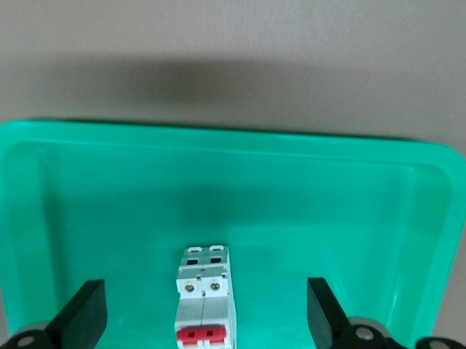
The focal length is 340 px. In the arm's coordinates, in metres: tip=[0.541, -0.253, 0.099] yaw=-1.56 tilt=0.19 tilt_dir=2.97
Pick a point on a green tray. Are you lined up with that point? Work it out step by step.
Green tray: at (89, 200)
Going straight down, the gripper lands at: (217, 198)
Error right in the picture ≈ -0.099 m
Error up in the picture ≈ -0.002 m
Picture right, in the arm's axes = (cos(yaw), sin(yaw)) = (cos(-1.56), sin(-1.56)) = (0.011, -1.000)
Picture up, in the arm's axes = (-sin(yaw), cos(yaw)) = (1.000, 0.011)
Move = error right * picture right + error up * picture up = -0.099 * (0.011, -1.000) + (-0.002) * (1.000, 0.011) = (-0.003, 0.099) m
Target = tip + move = (0.541, -0.253) + (-0.003, 0.099) = (0.538, -0.154) m
Length of the move = sqrt((-0.003)^2 + 0.099^2) = 0.099 m
Lined up (within 0.02 m)? 0.099 >= 0.02, so no
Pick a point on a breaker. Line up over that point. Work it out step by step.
Breaker: at (205, 318)
Going straight down, the gripper lands at: (217, 198)
Error right in the picture ≈ -0.006 m
Error up in the picture ≈ -0.057 m
Picture right, in the arm's axes = (cos(yaw), sin(yaw)) = (cos(-1.56), sin(-1.56)) = (0.011, -1.000)
Picture up, in the arm's axes = (-sin(yaw), cos(yaw)) = (1.000, 0.011)
Move = error right * picture right + error up * picture up = -0.006 * (0.011, -1.000) + (-0.057) * (1.000, 0.011) = (-0.057, 0.005) m
Target = tip + move = (0.541, -0.253) + (-0.057, 0.005) = (0.484, -0.248) m
Length of the move = sqrt((-0.057)^2 + 0.005^2) = 0.057 m
Lined up to begin with (within 0.02 m)? 0.057 >= 0.02, so no
